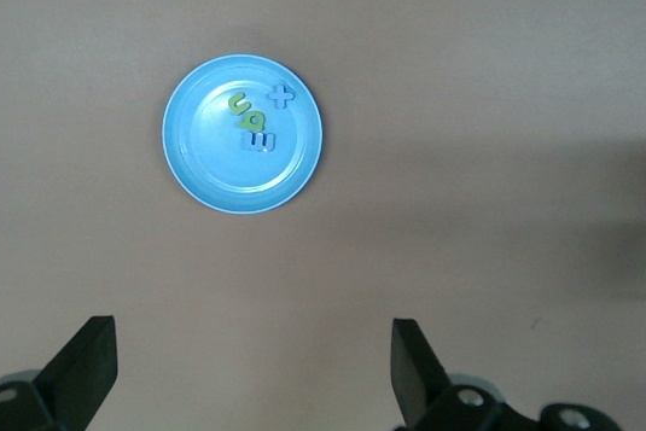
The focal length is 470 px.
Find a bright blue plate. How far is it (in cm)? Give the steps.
Position in the image: (243, 121)
Endpoints: (242, 54), (242, 213)
Size in pixels = 213 - 54 = 159 px
Actual size ≈ 19.9 cm
Depth = focal length · actual size / size in pixels = 470 · 19.9 / 159 = 58.8 cm
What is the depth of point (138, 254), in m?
0.638
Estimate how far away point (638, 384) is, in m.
0.653
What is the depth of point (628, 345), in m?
0.644
